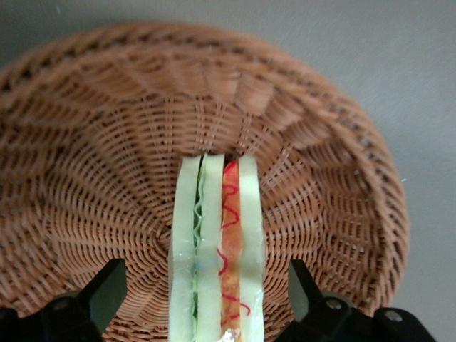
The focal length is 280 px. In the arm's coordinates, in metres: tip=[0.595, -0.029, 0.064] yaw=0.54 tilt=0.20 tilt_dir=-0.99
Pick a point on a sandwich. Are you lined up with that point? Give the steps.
Sandwich: pixel (216, 229)
Going straight down, the gripper lands at: (209, 263)
Gap right in the picture ≈ 0.005 m
Gap up in the picture ≈ 0.026 m
Picture right, in the arm's axes = (cos(yaw), sin(yaw)) = (cos(0.54), sin(0.54)) = (0.858, 0.514)
Picture up, in the arm's axes = (-sin(yaw), cos(yaw)) = (-0.514, 0.858)
Move = gap right × picture right + gap up × picture up = 0.005 × (0.858, 0.514) + 0.026 × (-0.514, 0.858) = (-0.009, 0.025) m
New position = tip + move = (0.595, -0.029) + (-0.009, 0.025) = (0.586, -0.004) m
Distance to move = √((-0.009)² + 0.025²) = 0.027 m
Lined up (within 0.02 m)? 0.027 ≥ 0.02, so no
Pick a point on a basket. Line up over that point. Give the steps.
Basket: pixel (100, 179)
Going straight down, the gripper lands at: (209, 263)
Gap right in the picture ≈ -0.079 m
Gap up in the picture ≈ 0.035 m
Picture right, in the arm's axes = (cos(yaw), sin(yaw)) = (cos(0.54), sin(0.54)) = (0.858, 0.514)
Picture up, in the arm's axes = (-sin(yaw), cos(yaw)) = (-0.514, 0.858)
Move = gap right × picture right + gap up × picture up = -0.079 × (0.858, 0.514) + 0.035 × (-0.514, 0.858) = (-0.086, -0.011) m
New position = tip + move = (0.595, -0.029) + (-0.086, -0.011) = (0.509, -0.040) m
Distance to move = √((-0.086)² + (-0.011)²) = 0.087 m
Lined up before moving (within 0.02 m)? 0.087 ≥ 0.02, so no
